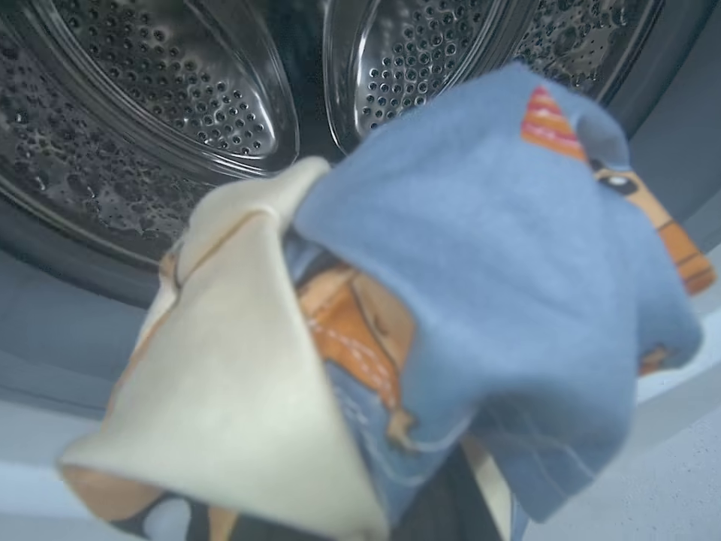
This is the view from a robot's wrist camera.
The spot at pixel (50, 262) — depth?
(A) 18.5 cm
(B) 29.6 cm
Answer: A
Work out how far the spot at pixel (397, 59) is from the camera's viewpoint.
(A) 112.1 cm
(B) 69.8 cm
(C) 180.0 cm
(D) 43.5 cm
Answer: D
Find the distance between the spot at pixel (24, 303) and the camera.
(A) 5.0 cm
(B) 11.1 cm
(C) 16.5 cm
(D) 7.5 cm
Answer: C
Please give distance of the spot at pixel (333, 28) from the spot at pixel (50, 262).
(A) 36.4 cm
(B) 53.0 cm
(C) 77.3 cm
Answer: A
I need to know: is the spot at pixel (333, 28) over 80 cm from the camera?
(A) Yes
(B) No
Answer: B
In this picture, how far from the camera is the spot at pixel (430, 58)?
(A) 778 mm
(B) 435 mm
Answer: B
